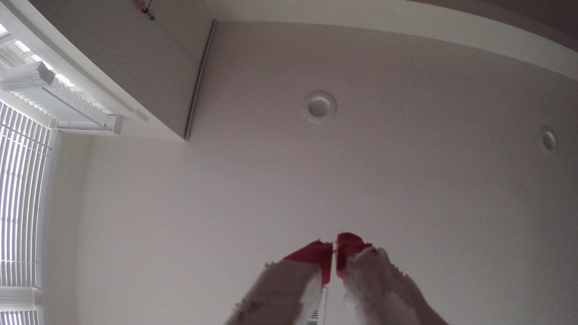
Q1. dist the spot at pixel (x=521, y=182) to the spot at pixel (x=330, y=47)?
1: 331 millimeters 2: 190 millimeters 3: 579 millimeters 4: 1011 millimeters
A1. 3

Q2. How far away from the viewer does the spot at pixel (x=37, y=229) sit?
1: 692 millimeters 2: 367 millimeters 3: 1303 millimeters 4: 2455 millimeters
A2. 1

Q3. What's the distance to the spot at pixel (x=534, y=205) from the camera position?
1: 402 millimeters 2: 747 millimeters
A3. 2

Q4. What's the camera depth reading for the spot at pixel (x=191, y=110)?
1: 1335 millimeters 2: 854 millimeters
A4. 2

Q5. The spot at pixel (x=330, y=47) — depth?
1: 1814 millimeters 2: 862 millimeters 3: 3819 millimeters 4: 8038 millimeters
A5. 2

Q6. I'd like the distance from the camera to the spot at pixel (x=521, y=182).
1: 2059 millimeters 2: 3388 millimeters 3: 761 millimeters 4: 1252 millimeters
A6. 3

